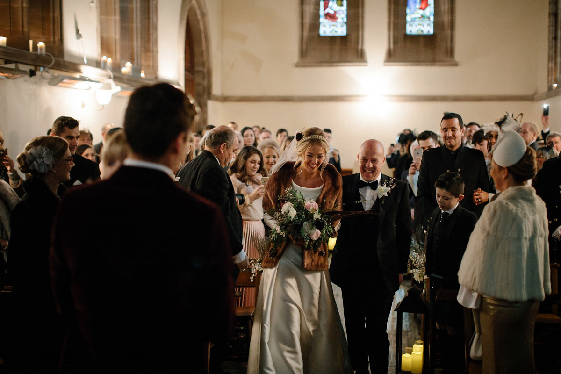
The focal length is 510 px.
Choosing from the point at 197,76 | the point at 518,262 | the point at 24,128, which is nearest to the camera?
the point at 518,262

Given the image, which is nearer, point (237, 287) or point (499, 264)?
point (499, 264)

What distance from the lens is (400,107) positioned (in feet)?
52.2

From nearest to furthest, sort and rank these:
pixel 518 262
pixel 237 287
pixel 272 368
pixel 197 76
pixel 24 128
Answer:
pixel 518 262 < pixel 272 368 < pixel 237 287 < pixel 24 128 < pixel 197 76

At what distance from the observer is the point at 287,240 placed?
3613 millimetres

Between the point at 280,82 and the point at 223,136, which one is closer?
the point at 223,136

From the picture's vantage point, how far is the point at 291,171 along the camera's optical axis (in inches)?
150

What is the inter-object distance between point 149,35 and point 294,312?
9.61 m

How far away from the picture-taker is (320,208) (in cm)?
354

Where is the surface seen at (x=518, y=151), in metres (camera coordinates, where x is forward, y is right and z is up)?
(2.65, 1.24, 0.18)

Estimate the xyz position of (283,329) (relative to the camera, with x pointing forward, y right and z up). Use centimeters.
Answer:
(351, 2, -99)

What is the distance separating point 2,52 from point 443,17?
1319 cm

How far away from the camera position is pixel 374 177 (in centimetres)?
362

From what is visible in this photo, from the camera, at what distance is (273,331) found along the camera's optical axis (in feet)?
11.5

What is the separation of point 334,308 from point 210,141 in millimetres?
1499

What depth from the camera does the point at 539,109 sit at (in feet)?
48.6

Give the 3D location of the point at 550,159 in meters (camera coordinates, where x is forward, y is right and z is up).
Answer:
(5.17, 2.75, 0.28)

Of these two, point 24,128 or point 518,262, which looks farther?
point 24,128

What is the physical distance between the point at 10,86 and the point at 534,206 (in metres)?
6.69

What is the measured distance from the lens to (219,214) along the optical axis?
1.50 meters

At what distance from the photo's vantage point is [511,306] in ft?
8.49

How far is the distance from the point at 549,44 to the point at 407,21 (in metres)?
4.12

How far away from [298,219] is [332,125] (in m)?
13.0
